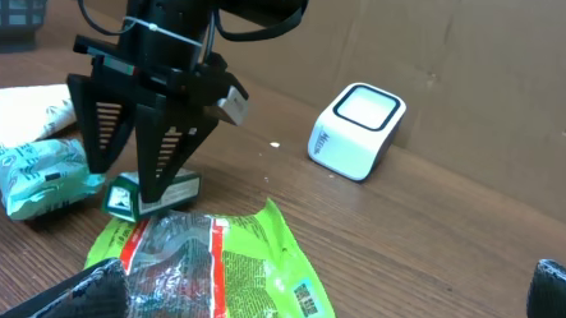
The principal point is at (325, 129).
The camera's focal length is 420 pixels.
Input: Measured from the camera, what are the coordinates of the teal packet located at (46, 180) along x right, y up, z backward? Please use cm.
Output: -20.9, -3.8, -30.8
